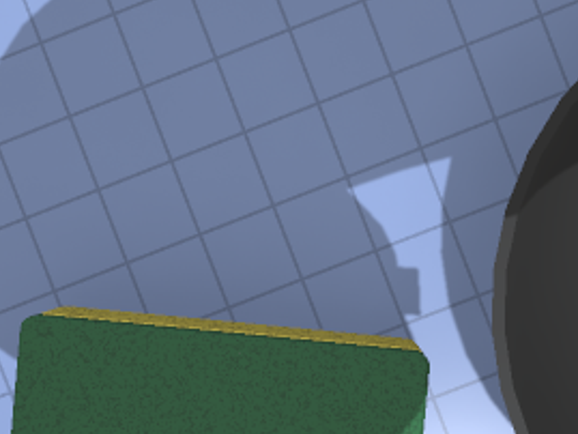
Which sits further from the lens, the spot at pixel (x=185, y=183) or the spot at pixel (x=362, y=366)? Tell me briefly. The spot at pixel (x=185, y=183) is farther.
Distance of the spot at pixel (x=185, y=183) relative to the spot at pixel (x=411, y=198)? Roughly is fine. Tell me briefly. My estimate is 63mm.
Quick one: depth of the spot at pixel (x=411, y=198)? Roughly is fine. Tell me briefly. 207mm.
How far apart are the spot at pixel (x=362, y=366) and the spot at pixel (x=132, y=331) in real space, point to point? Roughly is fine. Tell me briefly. About 57mm apart.
